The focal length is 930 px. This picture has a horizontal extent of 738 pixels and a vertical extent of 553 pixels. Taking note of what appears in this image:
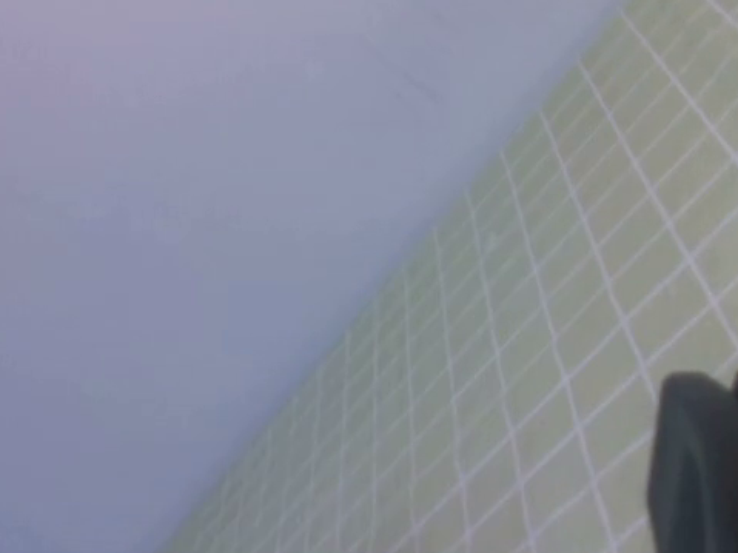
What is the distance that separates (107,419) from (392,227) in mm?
363

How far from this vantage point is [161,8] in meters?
0.716

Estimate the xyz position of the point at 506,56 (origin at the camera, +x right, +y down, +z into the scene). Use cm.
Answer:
(10.8, -17.4, 73.9)

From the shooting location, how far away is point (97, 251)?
0.836m

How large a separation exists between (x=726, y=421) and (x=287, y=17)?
0.663m

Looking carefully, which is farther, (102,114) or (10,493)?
(10,493)

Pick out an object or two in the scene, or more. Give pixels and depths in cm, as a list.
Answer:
- pale wall (193,117): 76.5 cm

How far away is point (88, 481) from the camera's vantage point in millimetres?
998

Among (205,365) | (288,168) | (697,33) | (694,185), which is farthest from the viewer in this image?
(205,365)

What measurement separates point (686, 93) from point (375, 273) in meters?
0.351

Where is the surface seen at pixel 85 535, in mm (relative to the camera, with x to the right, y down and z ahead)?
(-315, 288, 1047)

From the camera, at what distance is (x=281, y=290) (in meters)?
0.866

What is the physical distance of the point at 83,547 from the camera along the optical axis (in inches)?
41.68

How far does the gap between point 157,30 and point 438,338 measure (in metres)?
0.321

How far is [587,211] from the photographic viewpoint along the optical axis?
24.09 inches

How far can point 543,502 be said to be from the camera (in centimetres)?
49.0

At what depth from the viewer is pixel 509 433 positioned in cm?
55.3

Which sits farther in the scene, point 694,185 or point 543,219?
point 543,219
